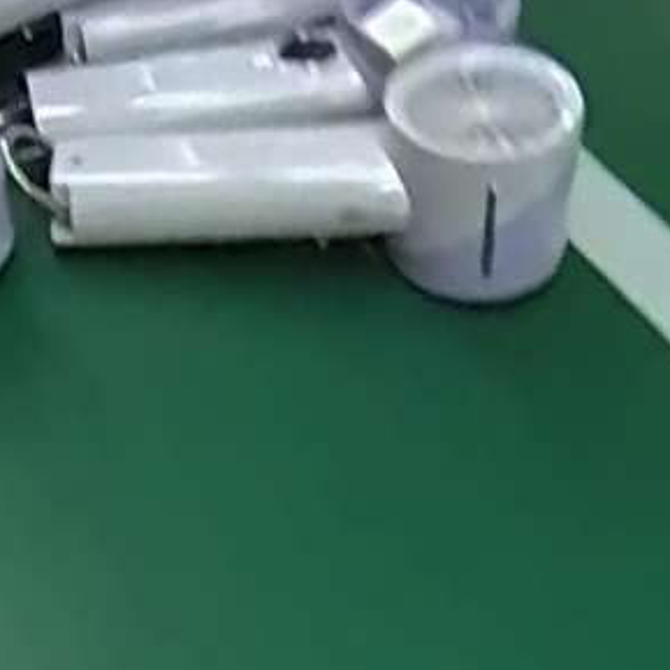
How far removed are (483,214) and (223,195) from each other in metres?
0.084

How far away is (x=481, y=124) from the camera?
47.8cm

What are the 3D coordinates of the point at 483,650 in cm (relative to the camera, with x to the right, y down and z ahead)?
(6.5, 13.8, 63.2)

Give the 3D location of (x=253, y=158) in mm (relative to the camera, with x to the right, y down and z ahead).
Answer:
(-27, -59, 492)

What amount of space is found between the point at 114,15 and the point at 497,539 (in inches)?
10.30

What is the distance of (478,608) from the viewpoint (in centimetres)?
62.2

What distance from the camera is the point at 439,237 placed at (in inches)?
18.96

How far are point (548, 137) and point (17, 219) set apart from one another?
0.172m

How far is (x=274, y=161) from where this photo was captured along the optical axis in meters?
0.493

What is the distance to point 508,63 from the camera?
484 millimetres

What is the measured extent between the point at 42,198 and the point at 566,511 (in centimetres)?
26.6

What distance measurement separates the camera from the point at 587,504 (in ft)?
2.017

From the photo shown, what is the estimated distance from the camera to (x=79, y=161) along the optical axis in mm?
480

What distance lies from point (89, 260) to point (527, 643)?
273 millimetres

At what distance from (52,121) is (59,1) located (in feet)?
0.231

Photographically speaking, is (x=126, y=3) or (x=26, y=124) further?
(x=126, y=3)

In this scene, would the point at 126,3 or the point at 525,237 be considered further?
the point at 126,3

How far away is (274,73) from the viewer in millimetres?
516

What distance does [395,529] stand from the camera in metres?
0.595

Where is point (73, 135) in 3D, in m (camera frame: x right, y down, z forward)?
(-0.090, -0.068, 0.497)
